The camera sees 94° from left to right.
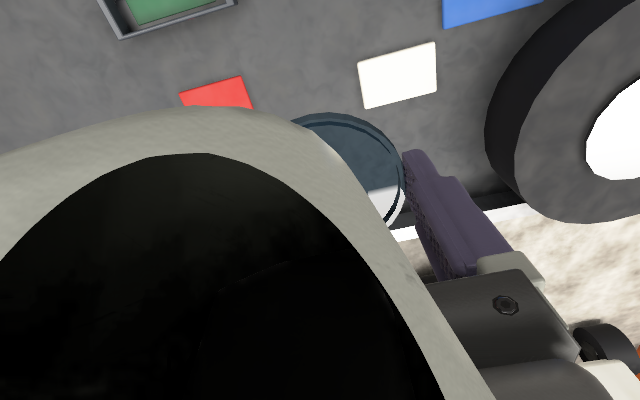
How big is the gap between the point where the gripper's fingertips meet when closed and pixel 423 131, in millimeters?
387

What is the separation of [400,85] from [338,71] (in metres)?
0.094

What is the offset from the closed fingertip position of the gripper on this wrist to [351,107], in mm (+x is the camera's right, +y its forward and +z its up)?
(45, 307, 140)

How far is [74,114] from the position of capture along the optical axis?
46.1 centimetres

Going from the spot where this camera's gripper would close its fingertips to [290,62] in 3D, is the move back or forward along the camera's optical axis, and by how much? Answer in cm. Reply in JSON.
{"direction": "forward", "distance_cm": 26.9}

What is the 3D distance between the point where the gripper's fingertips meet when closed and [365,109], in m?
0.346

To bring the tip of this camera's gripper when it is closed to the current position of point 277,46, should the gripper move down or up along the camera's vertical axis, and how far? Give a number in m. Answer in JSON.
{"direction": "up", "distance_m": 0.209}

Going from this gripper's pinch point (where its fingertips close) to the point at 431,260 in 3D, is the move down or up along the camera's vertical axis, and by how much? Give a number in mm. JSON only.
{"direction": "down", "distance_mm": 28}

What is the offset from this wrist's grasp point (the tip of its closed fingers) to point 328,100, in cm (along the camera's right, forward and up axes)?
(0.9, 30.1, 14.9)

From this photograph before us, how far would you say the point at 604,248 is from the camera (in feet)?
6.368

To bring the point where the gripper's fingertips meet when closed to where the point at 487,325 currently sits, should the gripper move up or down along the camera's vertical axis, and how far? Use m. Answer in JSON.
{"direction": "down", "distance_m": 0.029}

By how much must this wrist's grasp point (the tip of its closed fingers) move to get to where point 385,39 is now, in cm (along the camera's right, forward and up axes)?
(8.6, 25.6, 21.8)

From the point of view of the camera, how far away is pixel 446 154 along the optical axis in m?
0.515

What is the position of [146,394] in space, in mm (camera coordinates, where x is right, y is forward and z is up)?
(-37, 64, -41)

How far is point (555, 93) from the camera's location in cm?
37.2

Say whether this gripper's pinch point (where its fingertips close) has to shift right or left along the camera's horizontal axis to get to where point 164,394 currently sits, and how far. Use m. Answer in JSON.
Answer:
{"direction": "left", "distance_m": 0.037}

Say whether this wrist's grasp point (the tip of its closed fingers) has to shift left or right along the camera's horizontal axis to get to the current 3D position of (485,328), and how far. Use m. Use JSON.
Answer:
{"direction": "right", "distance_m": 0.029}

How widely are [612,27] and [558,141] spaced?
5.32 inches

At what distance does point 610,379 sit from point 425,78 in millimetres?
2807

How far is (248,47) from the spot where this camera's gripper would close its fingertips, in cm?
34.6
